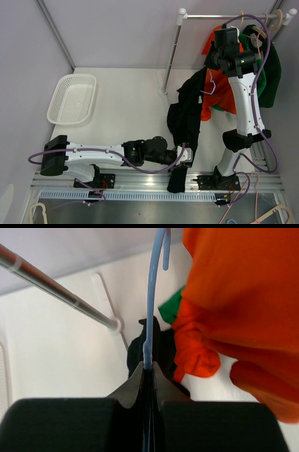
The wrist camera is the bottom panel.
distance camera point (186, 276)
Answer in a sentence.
The camera is separated from point (186, 276) by 21.5 in.
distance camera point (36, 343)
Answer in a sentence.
The camera is separated from point (36, 343) by 24.8 in.
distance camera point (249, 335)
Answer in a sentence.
The camera is separated from point (249, 335) by 9.5 in.
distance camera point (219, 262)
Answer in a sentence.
The camera is separated from point (219, 262) by 10.5 in.
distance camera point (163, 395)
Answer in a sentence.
The camera is separated from point (163, 395) by 3.1 in.
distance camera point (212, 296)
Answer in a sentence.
The camera is separated from point (212, 296) by 12.5 in.
